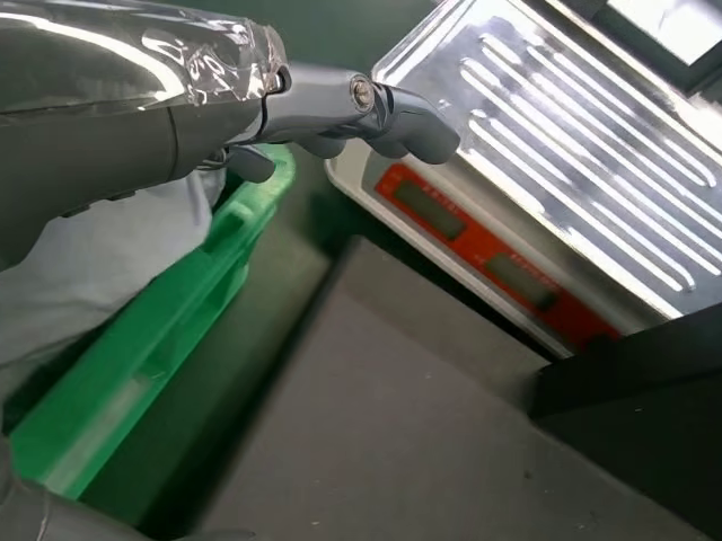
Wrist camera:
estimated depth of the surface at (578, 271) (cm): 33
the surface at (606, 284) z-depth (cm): 32
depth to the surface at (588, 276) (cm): 32
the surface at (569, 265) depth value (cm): 32
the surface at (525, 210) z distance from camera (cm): 32
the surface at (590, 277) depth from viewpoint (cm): 32
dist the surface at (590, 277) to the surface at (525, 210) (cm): 6
